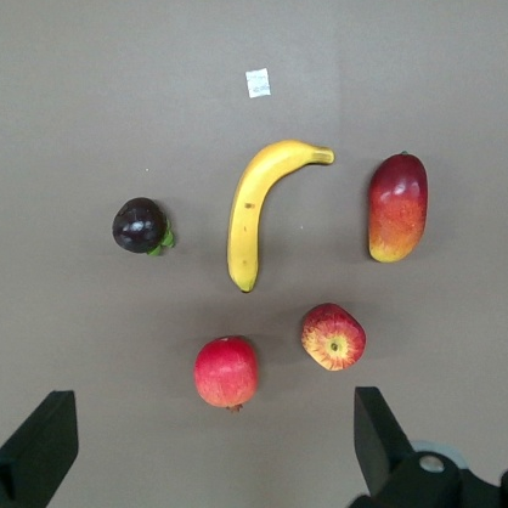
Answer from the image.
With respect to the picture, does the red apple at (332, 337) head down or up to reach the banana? up
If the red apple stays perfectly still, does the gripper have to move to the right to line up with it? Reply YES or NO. YES
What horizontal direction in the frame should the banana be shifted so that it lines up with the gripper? left
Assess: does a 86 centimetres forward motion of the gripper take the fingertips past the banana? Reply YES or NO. YES
